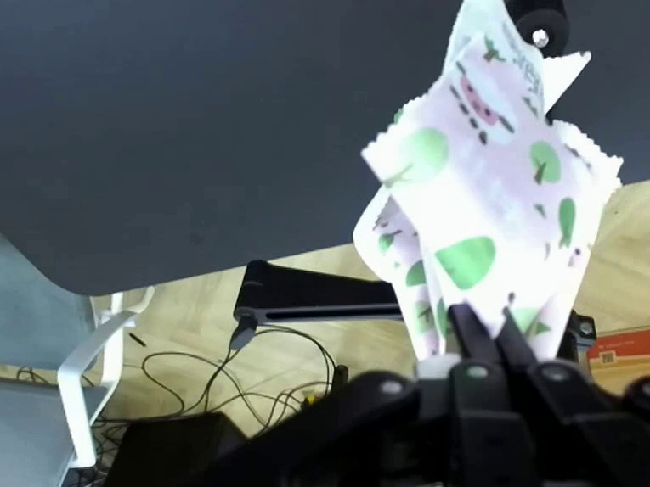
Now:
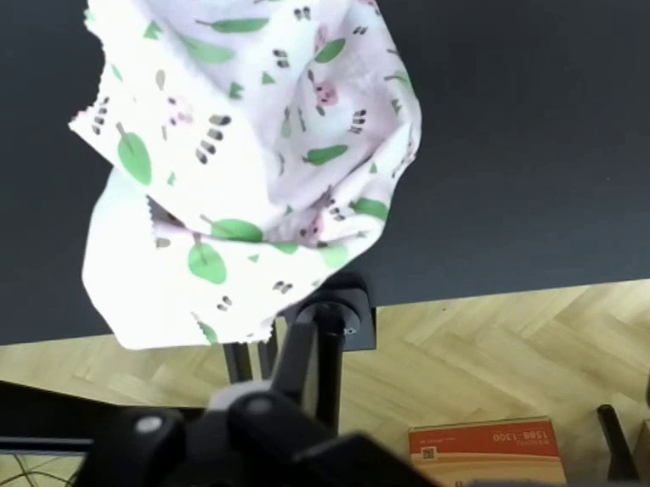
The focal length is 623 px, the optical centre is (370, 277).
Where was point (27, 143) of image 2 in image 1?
[298, 89]
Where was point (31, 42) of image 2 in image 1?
[303, 6]
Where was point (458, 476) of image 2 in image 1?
[640, 377]
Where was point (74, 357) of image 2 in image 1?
hidden
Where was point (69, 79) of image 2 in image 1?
[331, 30]
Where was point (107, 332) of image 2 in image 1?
[355, 241]
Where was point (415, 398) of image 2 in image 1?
[590, 304]
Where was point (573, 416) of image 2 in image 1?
out of view
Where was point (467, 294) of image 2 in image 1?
out of view
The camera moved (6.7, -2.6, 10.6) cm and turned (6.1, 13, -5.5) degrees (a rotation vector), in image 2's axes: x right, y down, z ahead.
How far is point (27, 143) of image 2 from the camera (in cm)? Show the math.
Same point in image 1: (298, 89)
Lens distortion: small
Without the rotation = (298, 89) rotated by (-6.1, -13, 5.5) degrees = (169, 139)
Parallax in x = 169 - 27 = 142 px
Pixels from centre = 169 - 370 = -201 px
Depth = (focal length * move right - pixels from centre * move ahead) / parallax = (623 * 6.7 - (-201) * 10.6) / 142 = (4174.1 - (-2130.6)) / 142 = 6304.7 / 142 = 44.4 cm
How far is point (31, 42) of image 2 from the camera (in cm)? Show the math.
Same point in image 1: (303, 6)
Lens distortion: small
Without the rotation = (303, 6) rotated by (-6.1, -13, 5.5) degrees = (184, 59)
Parallax in x = 184 - 31 = 153 px
Pixels from centre = 184 - 370 = -186 px
Depth = (focal length * move right - pixels from centre * move ahead) / parallax = (623 * 6.7 - (-186) * 10.6) / 153 = (4174.1 - (-1971.6)) / 153 = 6145.7 / 153 = 40.2 cm
